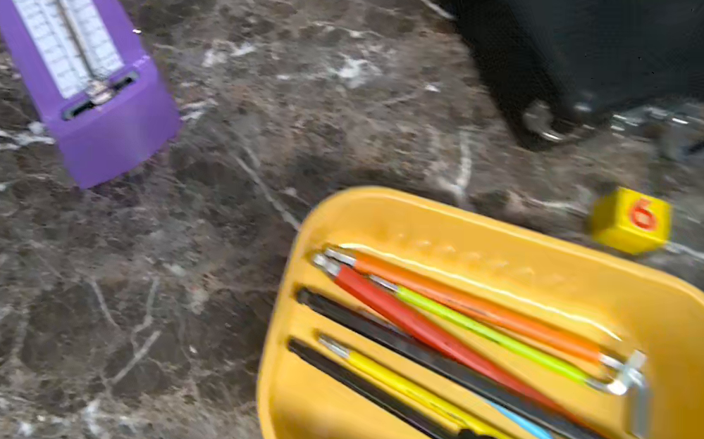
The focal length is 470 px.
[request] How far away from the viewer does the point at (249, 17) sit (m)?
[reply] 0.389
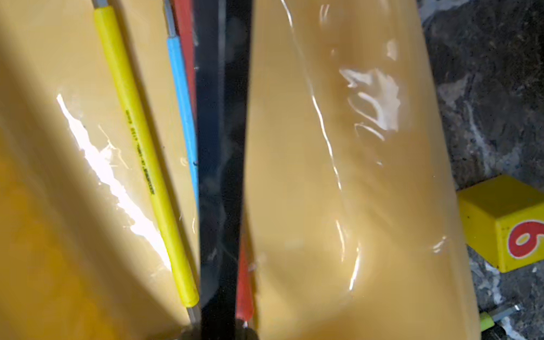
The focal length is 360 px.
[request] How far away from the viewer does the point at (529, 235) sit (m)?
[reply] 0.190
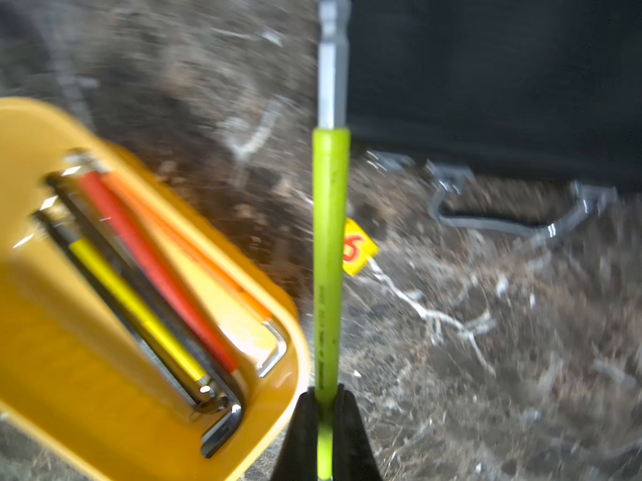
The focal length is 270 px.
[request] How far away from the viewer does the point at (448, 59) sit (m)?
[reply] 0.148
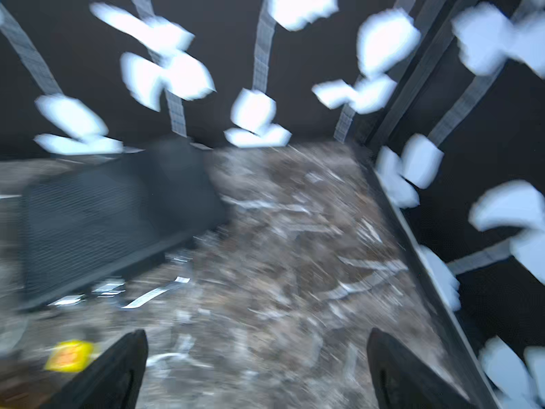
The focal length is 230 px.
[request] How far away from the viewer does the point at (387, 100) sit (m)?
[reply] 0.517
